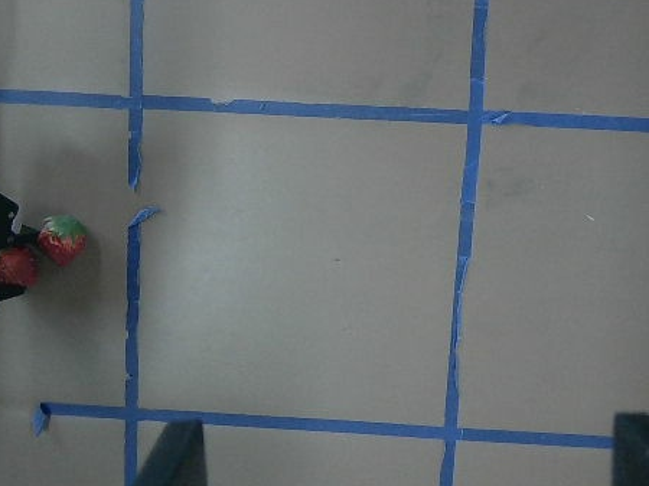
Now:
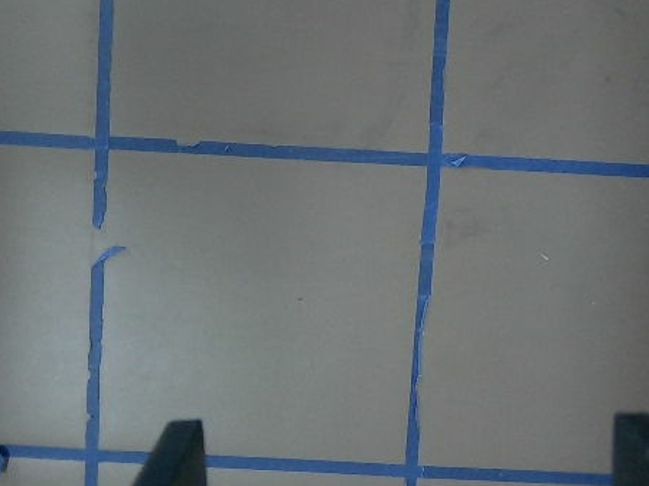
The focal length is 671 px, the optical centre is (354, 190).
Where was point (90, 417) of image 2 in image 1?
[128, 376]
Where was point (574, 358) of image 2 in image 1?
[619, 321]
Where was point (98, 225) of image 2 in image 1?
[134, 186]
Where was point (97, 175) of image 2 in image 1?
[131, 134]
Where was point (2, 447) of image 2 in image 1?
[43, 405]
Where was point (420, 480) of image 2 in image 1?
[459, 443]
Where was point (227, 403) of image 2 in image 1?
[264, 364]
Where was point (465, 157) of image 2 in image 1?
[507, 114]
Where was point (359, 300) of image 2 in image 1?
[397, 262]
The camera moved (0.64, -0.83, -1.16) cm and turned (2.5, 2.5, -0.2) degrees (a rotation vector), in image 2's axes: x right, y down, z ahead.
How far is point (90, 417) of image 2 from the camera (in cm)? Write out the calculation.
Same point in image 1: (128, 376)
Lens distortion: small
With the camera's turn undone = (128, 376) rotated by (-2.5, -2.5, 0.2) degrees = (91, 410)
Disparity in y = 410 - 417 = -7 px, too small to triangulate
Estimated depth ~ 50.5 cm
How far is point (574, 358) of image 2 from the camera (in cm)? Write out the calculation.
Same point in image 1: (619, 321)
Lens distortion: small
With the camera's turn undone = (619, 321) rotated by (-2.5, -2.5, 0.2) degrees = (588, 350)
Disparity in x = 588 - 574 = 14 px
Pixels from centre = 588 - 354 = 234 px
Depth = (focal length * move right - pixels from centre * move ahead) / disparity = (671 * 0.64 - 234 * (-1.16)) / 14 = (429.44 - (-271.44)) / 14 = 700.88 / 14 = 50.1 cm
